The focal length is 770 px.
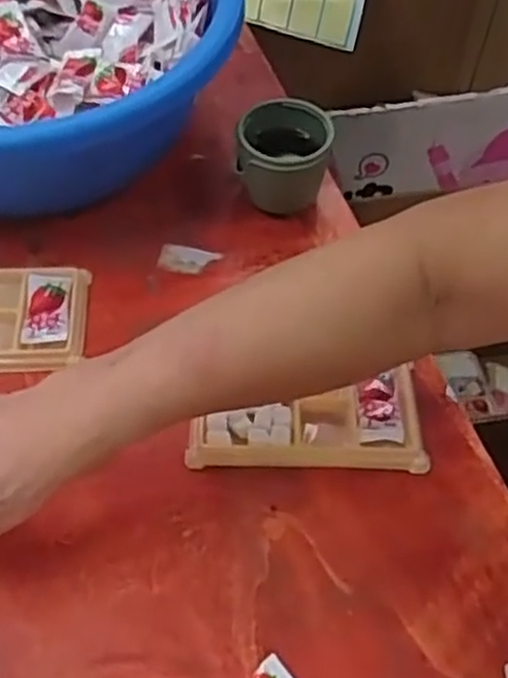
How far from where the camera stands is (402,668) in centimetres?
39.4

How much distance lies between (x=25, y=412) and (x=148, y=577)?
115mm

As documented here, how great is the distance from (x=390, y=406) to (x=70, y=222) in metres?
0.261

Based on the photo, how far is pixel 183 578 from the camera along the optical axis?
41.1cm

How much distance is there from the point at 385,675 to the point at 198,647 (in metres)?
0.094

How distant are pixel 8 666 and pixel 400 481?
231 millimetres

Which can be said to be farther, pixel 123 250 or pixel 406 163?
pixel 406 163

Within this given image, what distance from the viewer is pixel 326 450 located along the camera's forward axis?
1.472 feet

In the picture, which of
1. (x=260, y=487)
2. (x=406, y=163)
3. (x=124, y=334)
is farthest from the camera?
(x=406, y=163)

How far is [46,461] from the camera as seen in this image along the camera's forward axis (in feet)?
1.152

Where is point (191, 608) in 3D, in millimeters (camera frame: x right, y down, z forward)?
(-34, 140, 404)

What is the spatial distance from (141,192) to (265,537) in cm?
28.1

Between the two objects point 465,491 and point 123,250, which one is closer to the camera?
point 465,491

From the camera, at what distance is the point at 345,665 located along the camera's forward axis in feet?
1.289

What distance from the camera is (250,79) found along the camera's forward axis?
66.6cm

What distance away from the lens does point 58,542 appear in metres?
0.420

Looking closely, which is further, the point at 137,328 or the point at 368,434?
the point at 137,328

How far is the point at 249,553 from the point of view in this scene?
42.1cm

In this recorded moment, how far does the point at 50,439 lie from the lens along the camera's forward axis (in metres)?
0.354

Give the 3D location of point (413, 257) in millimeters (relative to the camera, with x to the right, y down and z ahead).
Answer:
(74, -39, 359)

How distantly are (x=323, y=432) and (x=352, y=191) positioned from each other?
50.5 centimetres

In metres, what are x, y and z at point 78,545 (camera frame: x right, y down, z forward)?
(-0.097, 0.113, 0.421)

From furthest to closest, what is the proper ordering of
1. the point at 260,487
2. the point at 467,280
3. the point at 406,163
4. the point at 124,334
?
the point at 406,163, the point at 124,334, the point at 260,487, the point at 467,280
